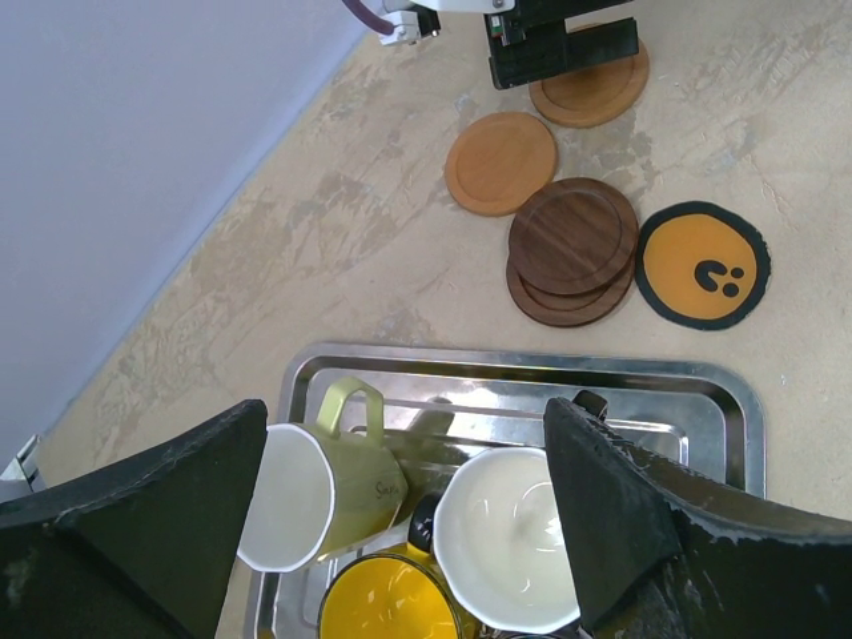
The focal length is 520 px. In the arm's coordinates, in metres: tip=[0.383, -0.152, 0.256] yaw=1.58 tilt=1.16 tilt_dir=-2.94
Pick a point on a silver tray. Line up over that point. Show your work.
Silver tray: at (457, 405)
Where the gripper would land: (510, 439)
Error right in the picture: about -0.067 m
Error up in the picture: about 0.035 m
Picture right, in the arm's axes = (cos(yaw), sin(yaw)) = (cos(1.58), sin(1.58)) = (-0.009, 1.000)
Picture up, in the arm's axes = (-sin(yaw), cos(yaw)) = (-1.000, -0.009)
Move = error right * picture right + error up * picture up = -0.067 * (-0.009, 1.000) + 0.035 * (-1.000, -0.009) = (-0.034, -0.067) m
New position = tip + move = (0.383, -0.152) + (-0.034, -0.067) = (0.349, -0.219) m
Distance to move = sqrt((-0.034)^2 + (-0.067)^2) = 0.075 m
Lined up already (within 0.02 m)? 0.075 >= 0.02, so no
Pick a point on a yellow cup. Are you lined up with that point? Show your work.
Yellow cup: at (392, 593)
Where the gripper would land: (510, 439)
Error right in the picture: about -0.085 m
Error up in the picture: about -0.083 m
Picture right, in the arm's axes = (cos(yaw), sin(yaw)) = (cos(1.58), sin(1.58)) = (-0.009, 1.000)
Picture up, in the arm's axes = (-sin(yaw), cos(yaw)) = (-1.000, -0.009)
Move = error right * picture right + error up * picture up = -0.085 * (-0.009, 1.000) + (-0.083) * (-1.000, -0.009) = (0.084, -0.084) m
New position = tip + move = (0.383, -0.152) + (0.084, -0.084) = (0.467, -0.236) m
Distance to move = sqrt(0.084^2 + (-0.084)^2) = 0.119 m
Lined up (within 0.02 m)? 0.119 >= 0.02, so no
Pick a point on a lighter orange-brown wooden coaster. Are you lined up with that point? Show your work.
Lighter orange-brown wooden coaster: at (503, 156)
Where the gripper would land: (510, 439)
Error right in the picture: about -0.019 m
Error up in the picture: about 0.228 m
Picture right, in the arm's axes = (cos(yaw), sin(yaw)) = (cos(1.58), sin(1.58)) = (-0.009, 1.000)
Picture up, in the arm's axes = (-sin(yaw), cos(yaw)) = (-1.000, -0.009)
Move = error right * picture right + error up * picture up = -0.019 * (-0.009, 1.000) + 0.228 * (-1.000, -0.009) = (-0.228, -0.021) m
New position = tip + move = (0.383, -0.152) + (-0.228, -0.021) = (0.155, -0.173) m
Distance to move = sqrt((-0.228)^2 + (-0.021)^2) = 0.229 m
Lined up (within 0.02 m)? 0.229 >= 0.02, so no
